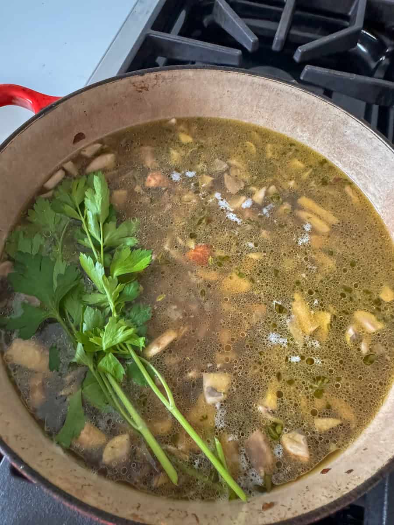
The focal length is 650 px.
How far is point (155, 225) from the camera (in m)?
0.450
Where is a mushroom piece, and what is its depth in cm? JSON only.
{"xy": [260, 453], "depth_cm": 37.9}
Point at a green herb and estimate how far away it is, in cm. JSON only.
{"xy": [103, 314], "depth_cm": 39.7}
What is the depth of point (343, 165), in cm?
47.4
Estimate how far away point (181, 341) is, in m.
0.409
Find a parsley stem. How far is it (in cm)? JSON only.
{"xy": [184, 422], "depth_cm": 36.8}
